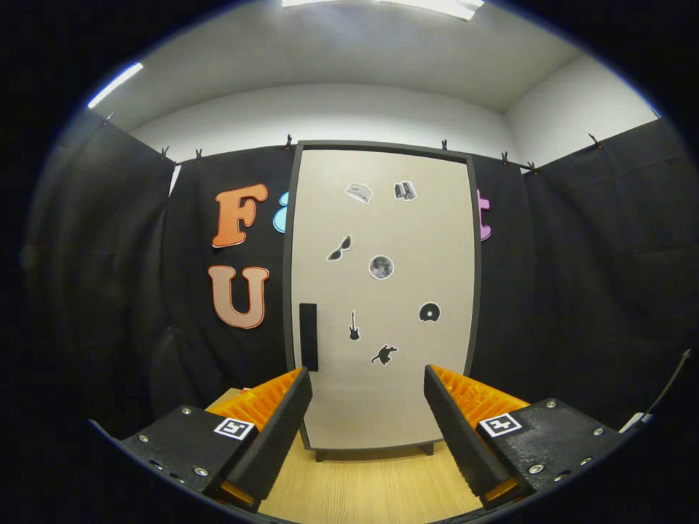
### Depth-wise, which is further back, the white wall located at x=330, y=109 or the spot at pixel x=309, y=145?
The white wall located at x=330, y=109.

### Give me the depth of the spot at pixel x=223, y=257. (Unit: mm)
1006 mm.

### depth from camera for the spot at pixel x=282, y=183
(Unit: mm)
1025 mm.

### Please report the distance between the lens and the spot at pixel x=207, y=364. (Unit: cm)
95.6 cm.

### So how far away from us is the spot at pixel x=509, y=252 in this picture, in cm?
103.1 cm.

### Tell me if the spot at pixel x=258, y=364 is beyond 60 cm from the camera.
Yep.

